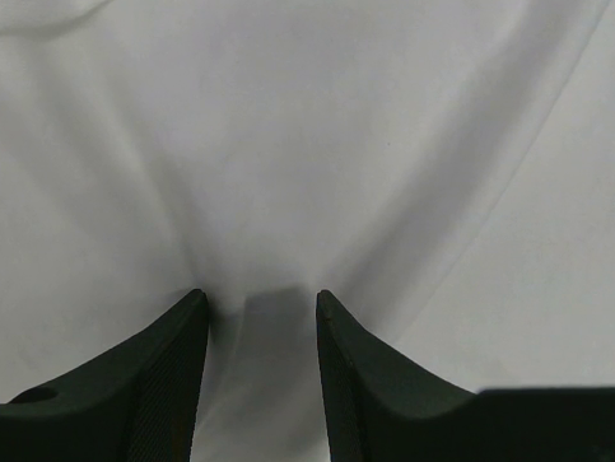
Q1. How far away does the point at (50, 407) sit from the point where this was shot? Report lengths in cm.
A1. 6.2 centimeters

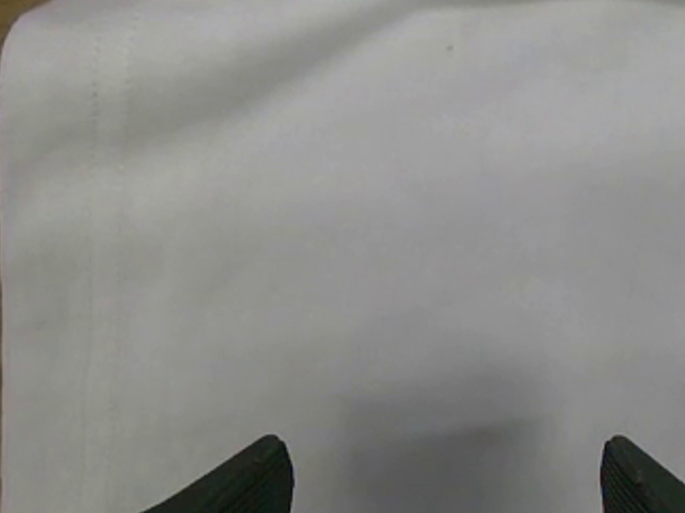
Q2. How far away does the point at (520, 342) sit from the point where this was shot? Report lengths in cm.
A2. 17.1 centimeters

